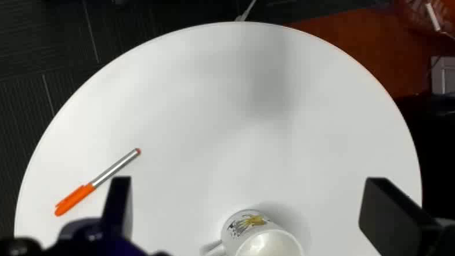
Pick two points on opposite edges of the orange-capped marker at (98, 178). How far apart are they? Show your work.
Physical span ≈ 14.2 cm
Opposite edges: (54, 213), (138, 149)
Apparent span = sqrt((138 - 54)^2 + (213 - 149)^2) = 106 px
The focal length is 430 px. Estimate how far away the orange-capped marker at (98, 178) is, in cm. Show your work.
Distance from the camera = focal length * physical span / apparent span = 430 * 14.2 / 106 = 57.6 cm
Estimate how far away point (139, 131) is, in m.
0.556
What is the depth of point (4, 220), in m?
1.292
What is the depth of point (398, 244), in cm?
13.4
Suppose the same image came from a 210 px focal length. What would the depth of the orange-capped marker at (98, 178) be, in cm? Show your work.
Distance from the camera = focal length * physical span / apparent span = 210 * 14.2 / 106 = 28.1 cm
